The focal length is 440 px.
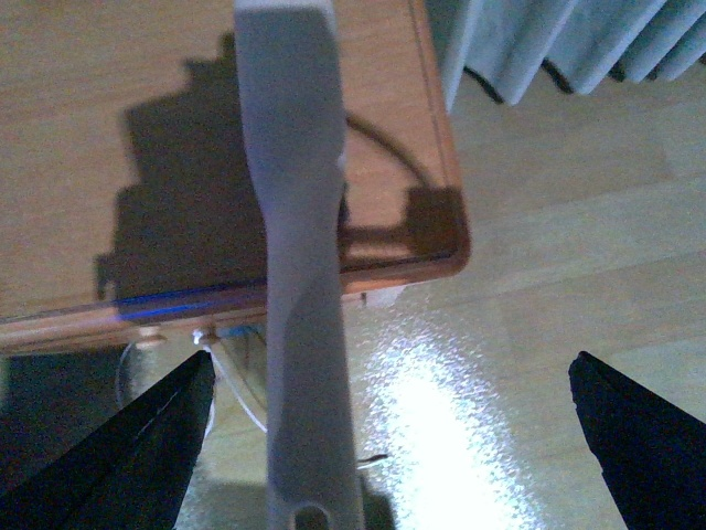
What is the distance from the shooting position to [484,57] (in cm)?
67.5

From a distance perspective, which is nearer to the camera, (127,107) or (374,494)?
(127,107)

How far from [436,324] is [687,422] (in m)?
0.640

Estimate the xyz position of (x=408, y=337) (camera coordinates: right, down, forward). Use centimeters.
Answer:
(8.9, 10.6, 70.3)

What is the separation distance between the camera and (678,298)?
708mm

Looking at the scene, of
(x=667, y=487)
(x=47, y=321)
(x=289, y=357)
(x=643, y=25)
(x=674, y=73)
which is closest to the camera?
(x=667, y=487)

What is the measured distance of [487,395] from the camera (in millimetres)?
677

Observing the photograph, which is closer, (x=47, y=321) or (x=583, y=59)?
(x=47, y=321)

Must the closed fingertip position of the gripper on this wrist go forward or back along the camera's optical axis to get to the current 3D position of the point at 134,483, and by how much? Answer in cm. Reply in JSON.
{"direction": "back", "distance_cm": 2.9}

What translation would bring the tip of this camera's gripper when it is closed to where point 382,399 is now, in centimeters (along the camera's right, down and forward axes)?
(3.8, 17.7, 58.1)

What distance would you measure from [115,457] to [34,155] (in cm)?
22.1

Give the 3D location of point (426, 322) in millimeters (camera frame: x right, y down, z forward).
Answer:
(118, 84, 708)

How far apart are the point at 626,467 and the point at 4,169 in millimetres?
284

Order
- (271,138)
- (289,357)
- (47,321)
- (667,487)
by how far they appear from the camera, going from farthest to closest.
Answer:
(47,321) → (271,138) → (289,357) → (667,487)

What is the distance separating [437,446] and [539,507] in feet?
0.555

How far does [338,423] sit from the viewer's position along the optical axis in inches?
4.56

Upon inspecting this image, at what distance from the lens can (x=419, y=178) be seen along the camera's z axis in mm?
216

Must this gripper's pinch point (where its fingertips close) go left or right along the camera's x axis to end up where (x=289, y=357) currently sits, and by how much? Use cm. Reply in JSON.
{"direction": "left", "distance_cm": 2.5}

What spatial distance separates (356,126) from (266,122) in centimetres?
7.4

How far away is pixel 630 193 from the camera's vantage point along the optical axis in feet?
2.448

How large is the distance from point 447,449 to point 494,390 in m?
0.117

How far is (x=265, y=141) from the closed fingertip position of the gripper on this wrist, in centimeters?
9.6

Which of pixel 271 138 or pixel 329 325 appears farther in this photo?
pixel 271 138

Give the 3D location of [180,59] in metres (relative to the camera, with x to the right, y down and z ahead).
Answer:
(-0.091, -0.112, 0.230)

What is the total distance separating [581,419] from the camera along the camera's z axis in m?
0.097

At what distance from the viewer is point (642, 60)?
2.211 feet

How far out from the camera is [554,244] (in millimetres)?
733
